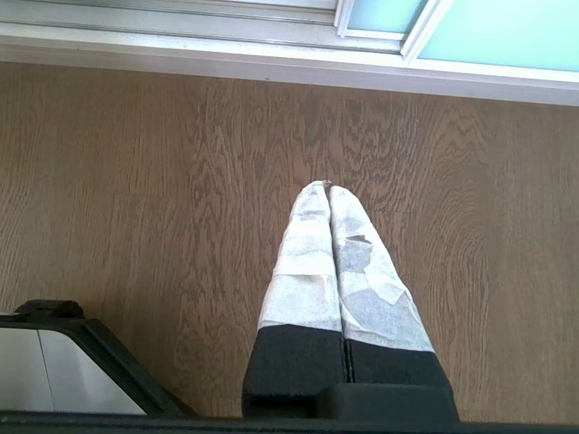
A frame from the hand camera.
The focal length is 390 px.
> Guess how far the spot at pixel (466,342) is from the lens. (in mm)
652 mm.
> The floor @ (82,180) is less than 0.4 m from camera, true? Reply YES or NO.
NO.
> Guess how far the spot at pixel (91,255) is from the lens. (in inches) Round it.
25 in.
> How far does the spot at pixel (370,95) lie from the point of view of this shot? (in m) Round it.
0.68 m.
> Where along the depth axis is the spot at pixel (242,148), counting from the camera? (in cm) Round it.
65 cm.
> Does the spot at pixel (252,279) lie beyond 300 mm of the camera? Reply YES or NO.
YES.
